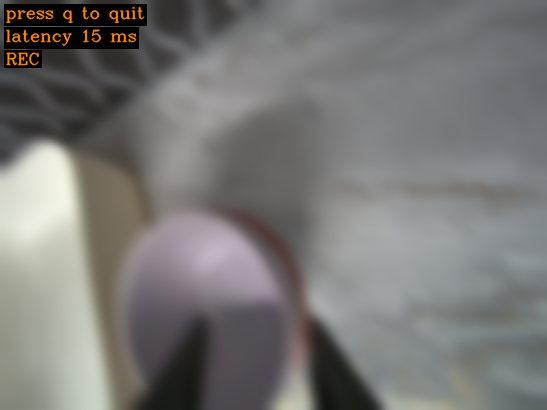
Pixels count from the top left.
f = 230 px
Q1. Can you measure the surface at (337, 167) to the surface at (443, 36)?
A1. 11.8cm

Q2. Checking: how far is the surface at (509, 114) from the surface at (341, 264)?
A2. 14.7cm

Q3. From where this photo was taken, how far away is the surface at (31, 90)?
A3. 24.5cm

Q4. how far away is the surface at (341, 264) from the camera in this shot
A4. 18.7cm

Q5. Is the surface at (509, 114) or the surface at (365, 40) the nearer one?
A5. the surface at (509, 114)

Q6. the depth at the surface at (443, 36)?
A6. 18.0cm

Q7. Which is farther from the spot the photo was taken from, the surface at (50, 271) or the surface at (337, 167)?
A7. the surface at (50, 271)

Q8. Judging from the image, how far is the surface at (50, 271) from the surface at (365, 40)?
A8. 42.9cm

